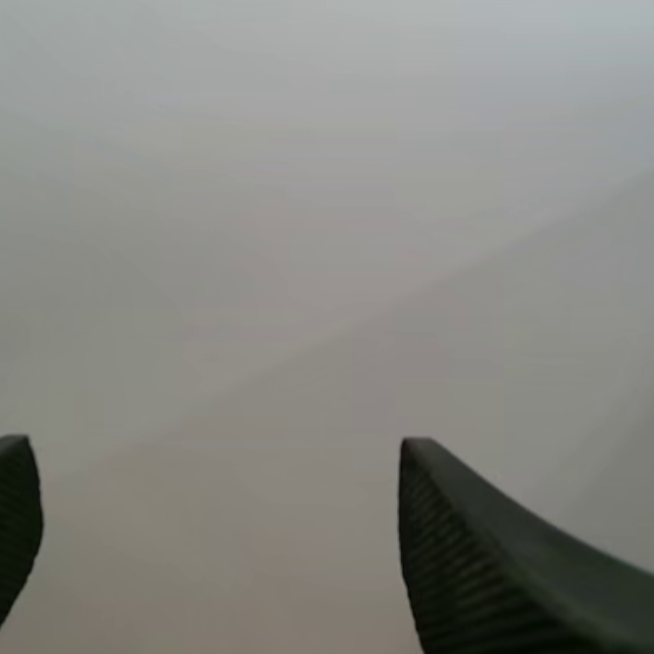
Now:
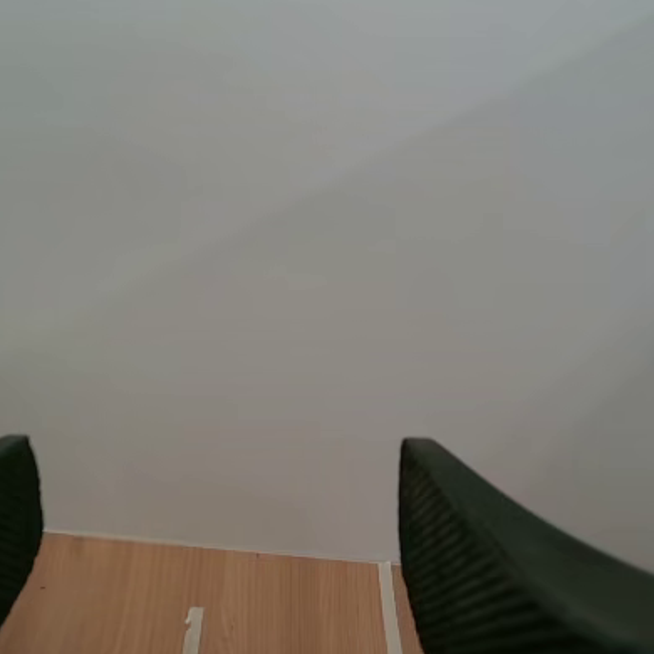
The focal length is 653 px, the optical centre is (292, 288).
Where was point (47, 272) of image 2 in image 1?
[36, 439]
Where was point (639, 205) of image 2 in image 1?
[548, 376]
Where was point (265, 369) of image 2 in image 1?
[232, 529]
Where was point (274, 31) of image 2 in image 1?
[243, 240]
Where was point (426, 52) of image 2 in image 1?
[365, 257]
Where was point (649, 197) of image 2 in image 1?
[555, 369]
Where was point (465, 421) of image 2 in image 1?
hidden
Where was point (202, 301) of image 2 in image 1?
[175, 464]
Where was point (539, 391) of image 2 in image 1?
hidden
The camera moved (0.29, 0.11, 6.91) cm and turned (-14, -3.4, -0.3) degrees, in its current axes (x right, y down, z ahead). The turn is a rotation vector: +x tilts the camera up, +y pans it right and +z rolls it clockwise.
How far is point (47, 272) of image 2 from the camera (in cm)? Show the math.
Match in image 1: (36, 439)
Lens distortion: small
With the camera's turn undone = (36, 439) rotated by (14, 3.4, 0.3) degrees = (85, 274)
Disparity in x = 85 - 47 = 38 px
Pixels from centre = 85 - 292 = -207 px
Depth = (focal length × move right - pixels from centre × move ahead) / disparity = (653 × 0.29 - (-207) × 6.91) / 38 = (189.37 - (-1430.37)) / 38 = 1619.74 / 38 = 42.6 cm
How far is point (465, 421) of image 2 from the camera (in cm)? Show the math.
Match in image 1: hidden, so can't triangulate
Depth ≈ 49.7 cm
